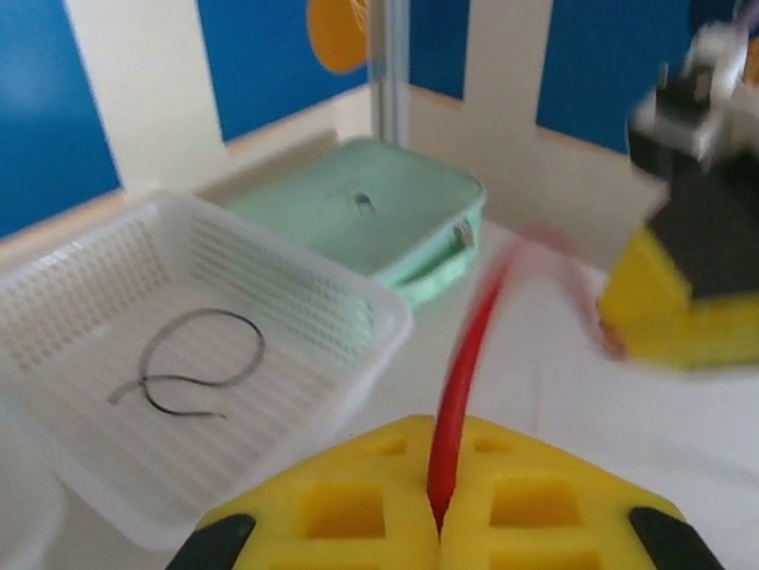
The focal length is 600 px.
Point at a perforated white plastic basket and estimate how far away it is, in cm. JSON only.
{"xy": [59, 332], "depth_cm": 57.9}
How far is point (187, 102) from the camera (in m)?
0.639
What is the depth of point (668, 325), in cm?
21.3
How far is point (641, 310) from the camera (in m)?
0.213
